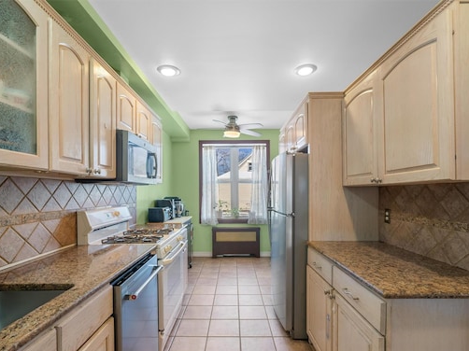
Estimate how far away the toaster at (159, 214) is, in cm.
342.0
